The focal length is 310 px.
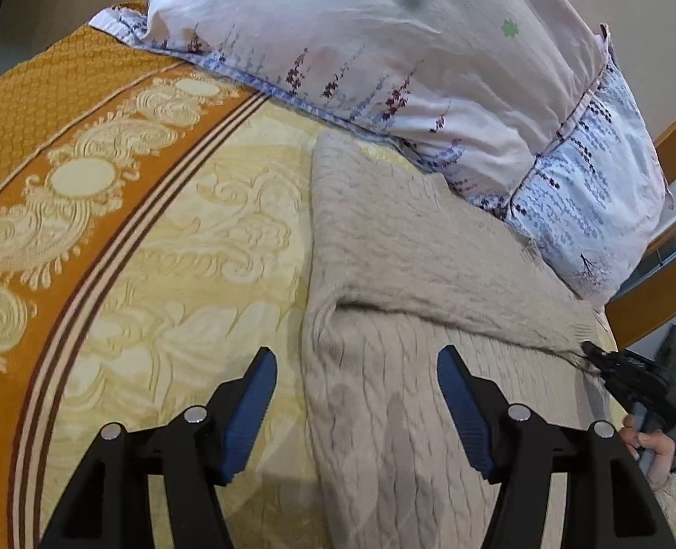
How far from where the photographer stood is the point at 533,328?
0.264m

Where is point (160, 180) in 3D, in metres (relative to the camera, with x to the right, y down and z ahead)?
(-0.106, -0.055, 0.157)

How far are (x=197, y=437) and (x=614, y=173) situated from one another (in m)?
0.581

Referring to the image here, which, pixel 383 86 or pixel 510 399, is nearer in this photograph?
pixel 510 399

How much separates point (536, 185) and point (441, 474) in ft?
1.307

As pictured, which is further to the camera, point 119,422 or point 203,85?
point 203,85

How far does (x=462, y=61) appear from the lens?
0.782ft

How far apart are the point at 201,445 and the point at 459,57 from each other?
343 mm

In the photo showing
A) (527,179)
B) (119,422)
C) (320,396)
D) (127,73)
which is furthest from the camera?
(527,179)

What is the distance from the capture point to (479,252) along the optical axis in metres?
0.302

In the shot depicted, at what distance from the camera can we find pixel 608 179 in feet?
1.094

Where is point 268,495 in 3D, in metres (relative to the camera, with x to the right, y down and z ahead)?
(-0.029, 0.087, 0.099)

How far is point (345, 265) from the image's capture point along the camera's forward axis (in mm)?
161

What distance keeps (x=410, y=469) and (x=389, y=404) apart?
0.120ft

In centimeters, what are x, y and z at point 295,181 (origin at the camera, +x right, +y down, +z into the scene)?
(-3.1, -6.7, 21.7)

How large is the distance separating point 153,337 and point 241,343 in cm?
3.9

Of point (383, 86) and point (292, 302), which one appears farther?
point (383, 86)

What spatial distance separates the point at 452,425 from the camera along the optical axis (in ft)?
0.522

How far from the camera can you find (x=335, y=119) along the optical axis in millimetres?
299

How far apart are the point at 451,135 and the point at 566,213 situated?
8.94 inches

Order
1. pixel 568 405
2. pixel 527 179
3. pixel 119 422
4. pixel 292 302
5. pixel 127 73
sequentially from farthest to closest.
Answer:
pixel 527 179, pixel 568 405, pixel 127 73, pixel 292 302, pixel 119 422

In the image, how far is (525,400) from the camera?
0.210 metres

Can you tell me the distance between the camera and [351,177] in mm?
221
